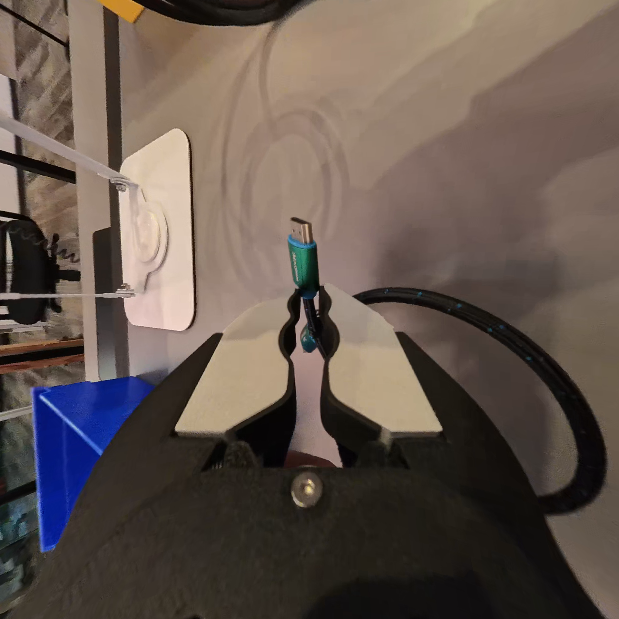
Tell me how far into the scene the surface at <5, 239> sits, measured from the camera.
It's about 144.3cm away.
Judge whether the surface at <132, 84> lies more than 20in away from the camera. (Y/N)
N
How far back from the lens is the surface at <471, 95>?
Maybe 14.4cm.
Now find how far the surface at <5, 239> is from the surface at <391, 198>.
I get 218.0cm.
